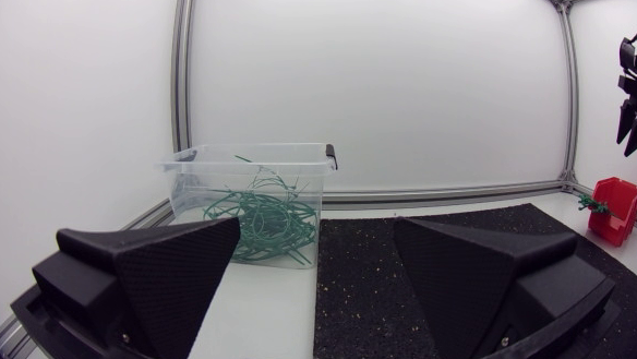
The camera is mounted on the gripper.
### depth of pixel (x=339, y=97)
22.8 inches

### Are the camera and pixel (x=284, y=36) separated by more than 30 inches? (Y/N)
N

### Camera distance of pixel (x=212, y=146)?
19.2 inches

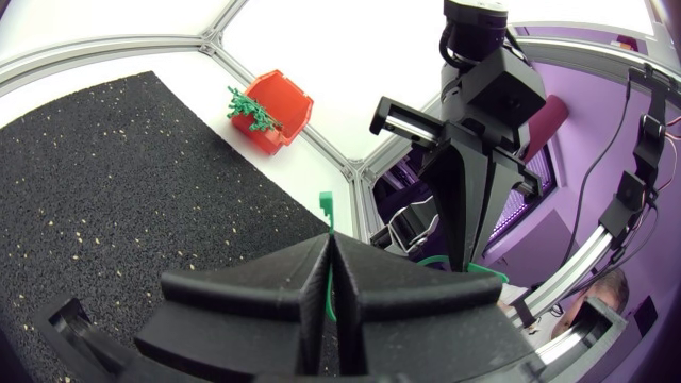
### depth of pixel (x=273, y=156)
21.5 inches

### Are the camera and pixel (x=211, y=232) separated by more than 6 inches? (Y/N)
Y

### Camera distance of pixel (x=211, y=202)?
11.9 inches

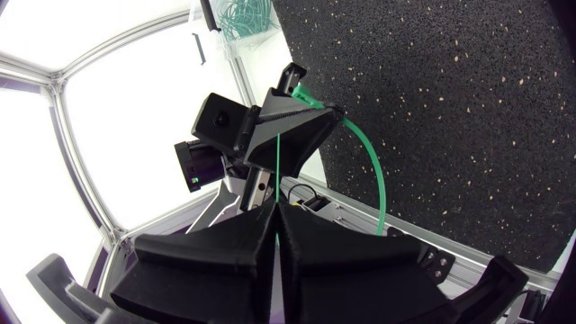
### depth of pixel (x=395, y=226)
13.0 inches

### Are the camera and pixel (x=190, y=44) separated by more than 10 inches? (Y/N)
Y

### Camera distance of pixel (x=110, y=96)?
21.5 inches

